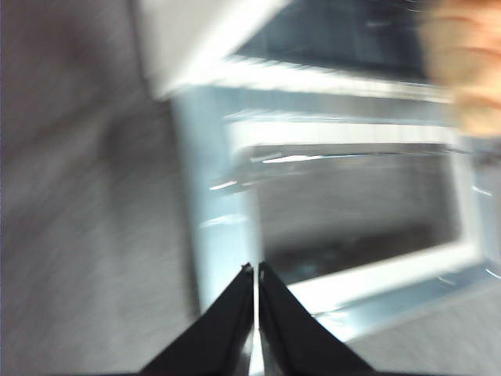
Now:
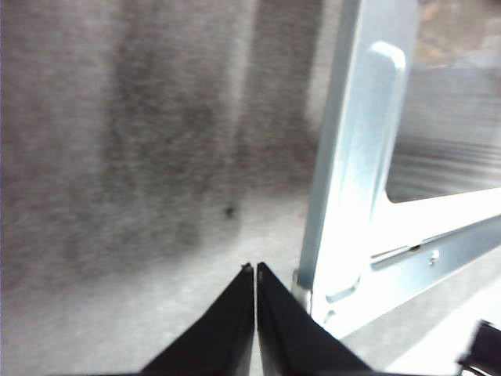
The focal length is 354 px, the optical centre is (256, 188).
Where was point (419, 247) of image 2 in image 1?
[325, 310]
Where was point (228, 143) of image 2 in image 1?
[185, 270]
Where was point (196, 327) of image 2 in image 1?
on the gripper
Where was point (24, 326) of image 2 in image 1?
out of view
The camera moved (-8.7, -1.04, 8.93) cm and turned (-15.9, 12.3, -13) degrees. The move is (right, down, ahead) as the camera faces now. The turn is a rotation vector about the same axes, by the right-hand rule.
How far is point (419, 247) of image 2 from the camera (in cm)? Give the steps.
In image 1: (325, 310)
Lens distortion: small
With the camera's turn undone = (325, 310) rotated by (15.9, -12.3, 13) degrees = (230, 210)
Disparity in x = 230 - 419 = -189 px
Pixels from centre = 230 - 256 = -26 px
Depth = (focal length · move right - pixels from centre · move ahead) / disparity = (354 · (-8.7) - (-26) · 8.93) / (-189) = (-3079.8 - (-232.18)) / (-189) = -2847.62 / (-189) = 15.1 cm
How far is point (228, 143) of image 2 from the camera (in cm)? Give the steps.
In image 1: (185, 270)
Lens distortion: small
With the camera's turn undone = (185, 270) rotated by (15.9, -12.3, 13) degrees = (97, 145)
Disparity in x = 97 - 228 = -131 px
Pixels from centre = 97 - 256 = -159 px
Depth = (focal length · move right - pixels from centre · move ahead) / disparity = (354 · (-8.7) - (-159) · 8.93) / (-131) = (-3079.8 - (-1419.87)) / (-131) = -1659.93 / (-131) = 12.7 cm
